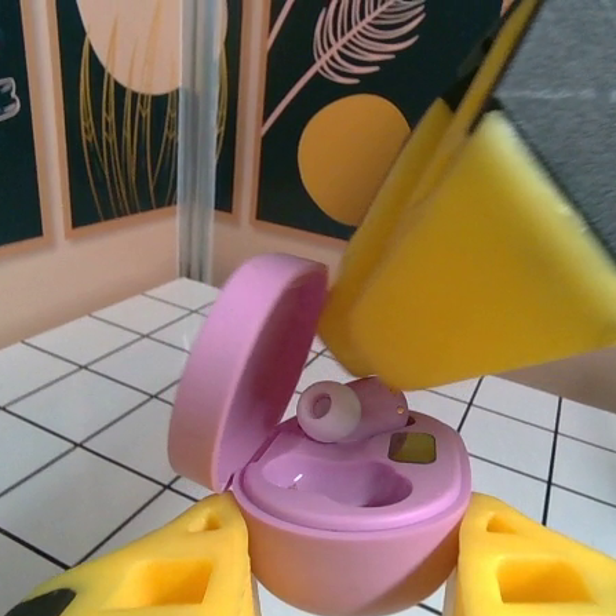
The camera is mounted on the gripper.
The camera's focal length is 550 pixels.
If you average the pixel positions of the lid and the pink earbud at [360, 409], is the result to the left or right of the lid?
right
If the robot exchanged the positions of the pink earbud at [360, 409] and the lid, would the pink earbud at [360, 409] appear on the right or left of the lid?
left
